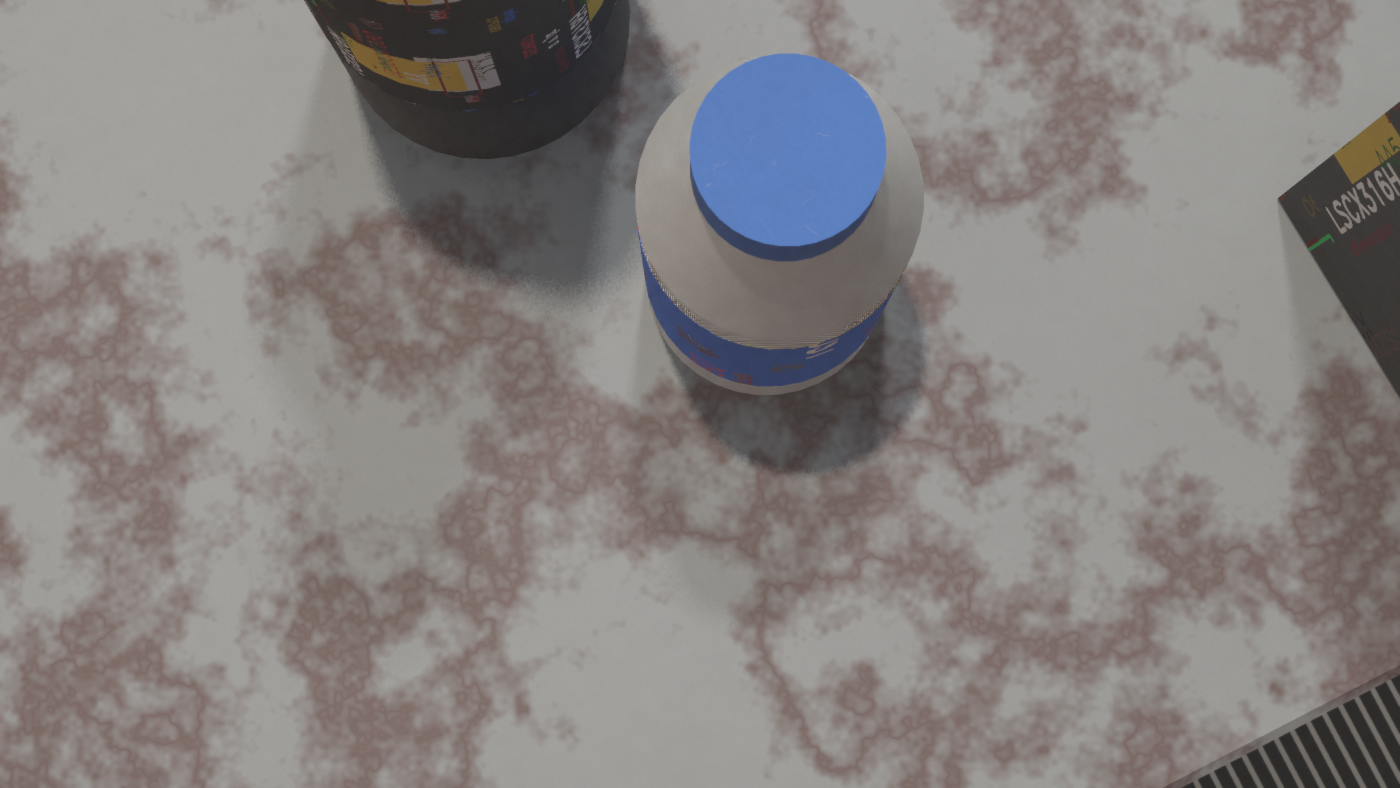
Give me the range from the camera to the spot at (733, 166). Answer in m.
0.336 m
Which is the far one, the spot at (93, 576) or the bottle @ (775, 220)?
the spot at (93, 576)
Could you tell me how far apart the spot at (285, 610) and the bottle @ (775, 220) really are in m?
0.158 m
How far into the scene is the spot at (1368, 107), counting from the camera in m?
0.453 m
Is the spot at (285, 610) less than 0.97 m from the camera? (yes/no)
yes
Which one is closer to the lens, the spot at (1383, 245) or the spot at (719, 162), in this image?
the spot at (719, 162)
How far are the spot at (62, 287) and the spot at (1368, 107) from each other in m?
0.269 m
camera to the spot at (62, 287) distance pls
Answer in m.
0.448 m
